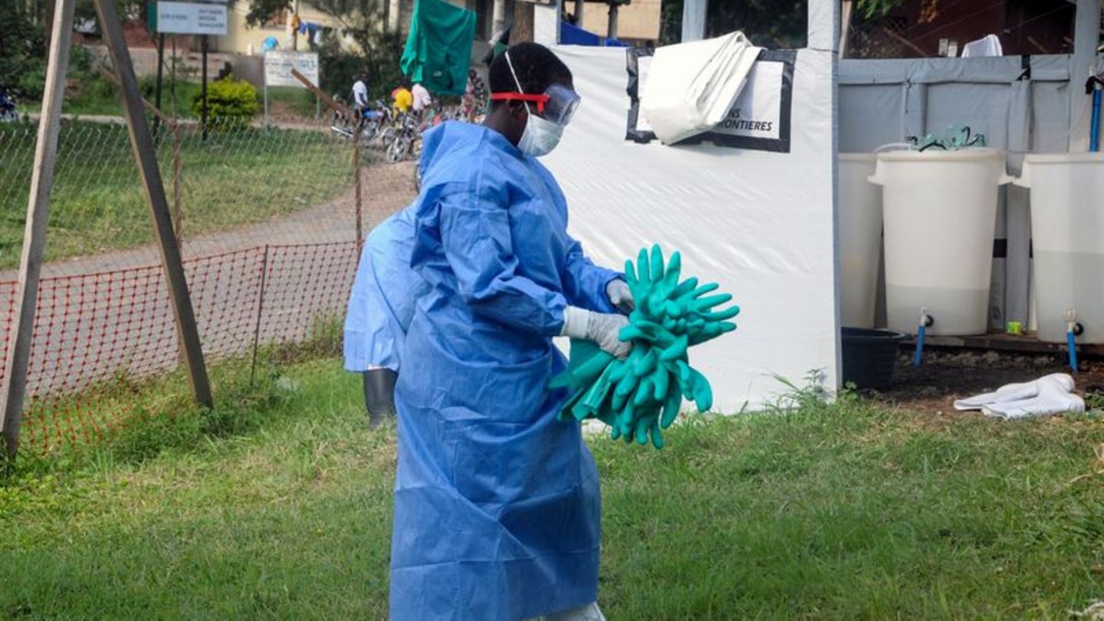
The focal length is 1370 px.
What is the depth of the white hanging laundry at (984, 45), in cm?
1018.8
